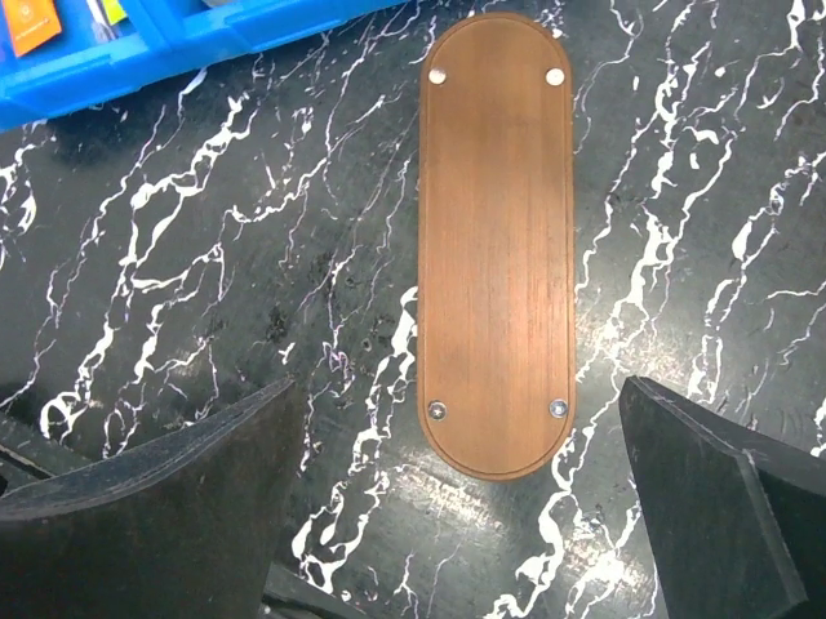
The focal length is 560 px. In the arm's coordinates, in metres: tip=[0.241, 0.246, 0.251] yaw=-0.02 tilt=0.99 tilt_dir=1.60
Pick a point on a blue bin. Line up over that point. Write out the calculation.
Blue bin: at (4, 90)
Going straight down, the gripper lands at: (480, 381)
Error right in the image: about -0.306 m
Error up in the image: about 0.189 m
Image right, in the arm's axes = (cos(yaw), sin(yaw)) = (cos(-0.02), sin(-0.02)) = (1.000, -0.020)
Image up, in the arm's axes = (-sin(yaw), cos(yaw)) = (0.020, 1.000)
Move = error right * image right + error up * image up = -0.306 * (1.000, -0.020) + 0.189 * (0.020, 1.000) = (-0.302, 0.195) m
New position = tip + move = (0.241, 0.246) + (-0.302, 0.195) = (-0.061, 0.441) m
Length of the move = sqrt((-0.302)^2 + 0.195^2) = 0.359 m
Lined up already (within 0.02 m)? 0.359 >= 0.02, so no
